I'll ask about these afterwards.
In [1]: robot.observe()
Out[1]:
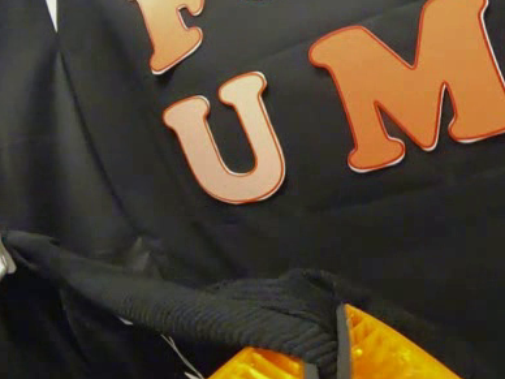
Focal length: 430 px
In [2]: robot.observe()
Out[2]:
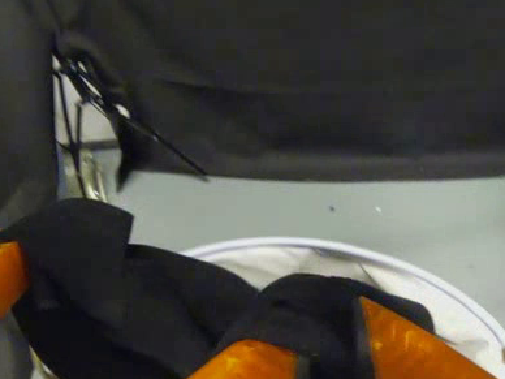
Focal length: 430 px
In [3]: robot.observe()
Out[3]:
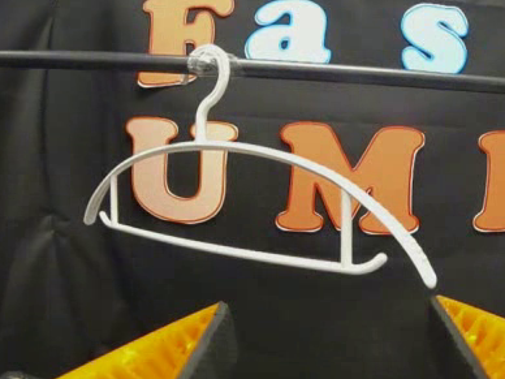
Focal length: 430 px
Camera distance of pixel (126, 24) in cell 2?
approx. 86.5 centimetres
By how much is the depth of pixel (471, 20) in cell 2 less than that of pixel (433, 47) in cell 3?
34.0 centimetres
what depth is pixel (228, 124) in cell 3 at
approx. 112.9 centimetres
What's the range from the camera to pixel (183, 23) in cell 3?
approx. 116.3 centimetres
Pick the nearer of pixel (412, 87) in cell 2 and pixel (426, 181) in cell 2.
pixel (412, 87) in cell 2
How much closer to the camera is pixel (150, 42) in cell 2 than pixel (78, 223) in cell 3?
36.0 centimetres
